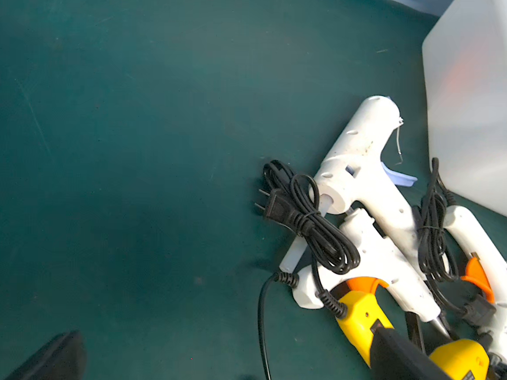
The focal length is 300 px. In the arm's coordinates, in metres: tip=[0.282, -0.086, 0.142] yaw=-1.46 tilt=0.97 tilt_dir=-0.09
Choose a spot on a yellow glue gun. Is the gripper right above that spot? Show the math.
Yellow glue gun: pixel (361, 316)
Spot straight below the gripper: (179, 324)
Offset right in the picture ≈ 0.120 m
Offset up in the picture ≈ 0.005 m
Picture right, in the arm's axes = (cos(yaw), sin(yaw)) = (cos(-1.46), sin(-1.46)) = (0.111, -0.994)
Picture up, in the arm's axes = (-sin(yaw), cos(yaw)) = (0.994, 0.111)
Move = offset right * picture right + offset up * picture up = 0.120 * (0.111, -0.994) + 0.005 * (0.994, 0.111) = (0.018, -0.119) m
Target = tip + move = (0.282, -0.086) + (0.018, -0.119) = (0.300, -0.205) m
Length of the move = sqrt(0.018^2 + (-0.119)^2) = 0.120 m
Lined up (within 0.02 m)? 0.120 >= 0.02, so no
